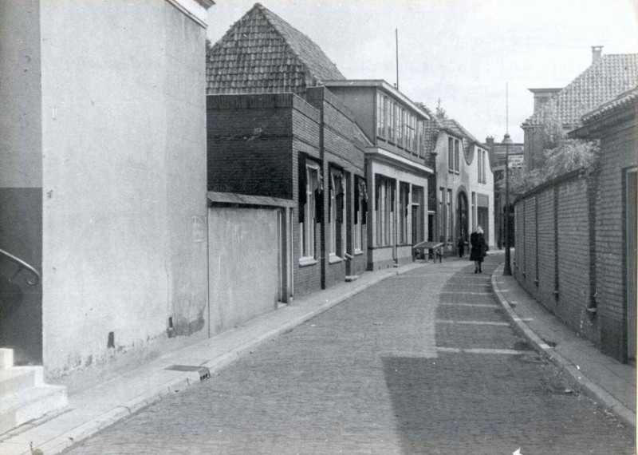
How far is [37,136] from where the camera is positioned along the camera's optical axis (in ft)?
23.7

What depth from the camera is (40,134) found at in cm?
722

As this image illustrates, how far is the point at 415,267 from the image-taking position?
32.2m

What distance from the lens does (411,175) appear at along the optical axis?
35406 mm

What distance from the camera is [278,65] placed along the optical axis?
23250 mm

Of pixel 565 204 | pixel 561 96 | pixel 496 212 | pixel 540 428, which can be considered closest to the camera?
pixel 540 428

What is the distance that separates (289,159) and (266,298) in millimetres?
3678

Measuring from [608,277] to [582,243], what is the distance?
1.59 meters

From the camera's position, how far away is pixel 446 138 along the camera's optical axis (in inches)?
1651

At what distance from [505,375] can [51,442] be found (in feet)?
17.8

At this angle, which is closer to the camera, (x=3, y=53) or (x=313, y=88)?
(x=3, y=53)

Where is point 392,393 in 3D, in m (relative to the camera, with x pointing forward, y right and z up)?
(8.03, 0.78, -1.76)

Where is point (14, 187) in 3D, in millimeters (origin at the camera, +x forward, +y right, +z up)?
(7242, -2909, 378)

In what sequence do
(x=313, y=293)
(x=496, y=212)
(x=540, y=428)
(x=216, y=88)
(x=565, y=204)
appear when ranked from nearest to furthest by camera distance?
(x=540, y=428), (x=565, y=204), (x=313, y=293), (x=216, y=88), (x=496, y=212)

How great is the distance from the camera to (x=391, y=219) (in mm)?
31906

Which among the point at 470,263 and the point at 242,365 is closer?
the point at 242,365

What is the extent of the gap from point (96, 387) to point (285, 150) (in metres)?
9.90

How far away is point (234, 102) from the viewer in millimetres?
17250

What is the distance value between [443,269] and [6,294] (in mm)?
25048

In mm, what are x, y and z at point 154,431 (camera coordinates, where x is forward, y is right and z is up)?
(6613, -1438, -1779)

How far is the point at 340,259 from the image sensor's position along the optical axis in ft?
75.7

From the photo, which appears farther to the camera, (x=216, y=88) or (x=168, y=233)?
(x=216, y=88)

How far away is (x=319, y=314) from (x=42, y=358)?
9.03m
